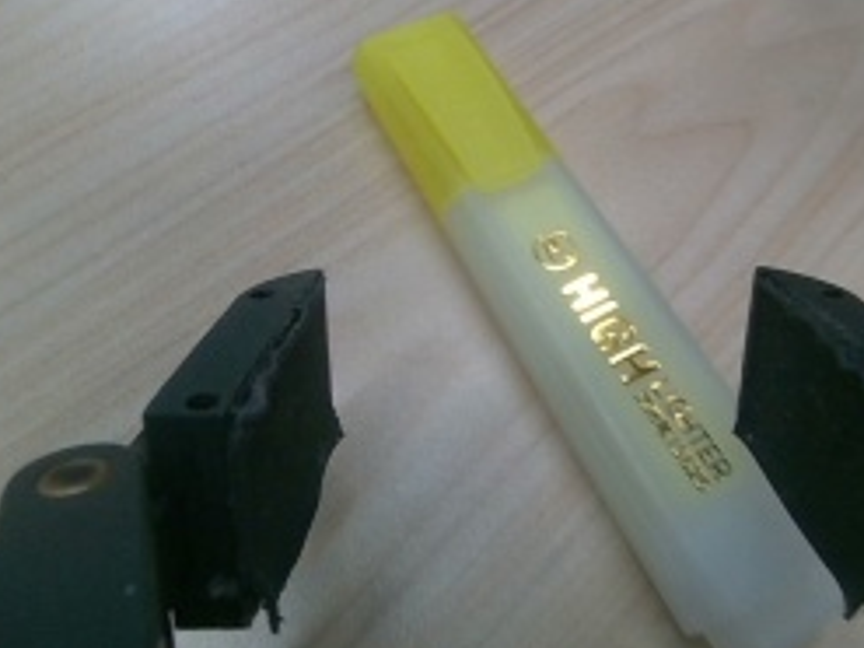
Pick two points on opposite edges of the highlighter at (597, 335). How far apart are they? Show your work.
Actual size ≈ 2.5 cm
Edge pixels: (529, 377), (661, 298)
Apparent size = √((661 − 529)² + (377 − 298)²) = 154 px
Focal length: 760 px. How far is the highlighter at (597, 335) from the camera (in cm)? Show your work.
Distance from the camera = focal length × actual size / apparent size = 760 × 2.5 / 154 = 12.3 cm
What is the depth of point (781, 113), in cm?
16.0
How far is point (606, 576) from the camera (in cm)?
11.6
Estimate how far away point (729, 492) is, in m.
0.106
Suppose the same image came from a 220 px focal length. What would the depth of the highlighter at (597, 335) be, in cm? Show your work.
Distance from the camera = focal length × actual size / apparent size = 220 × 2.5 / 154 = 3.6 cm
